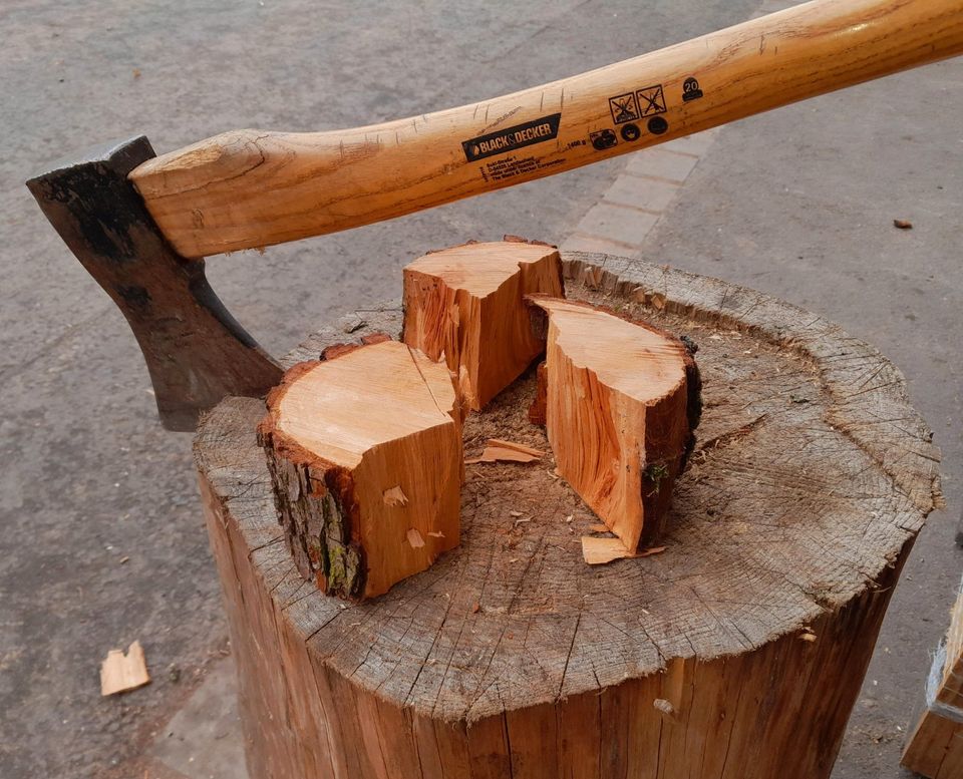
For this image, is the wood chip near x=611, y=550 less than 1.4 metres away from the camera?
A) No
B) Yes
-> B
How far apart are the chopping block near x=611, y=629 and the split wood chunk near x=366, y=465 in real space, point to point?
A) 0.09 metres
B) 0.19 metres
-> B
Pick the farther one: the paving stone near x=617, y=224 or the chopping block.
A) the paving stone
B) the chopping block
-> A
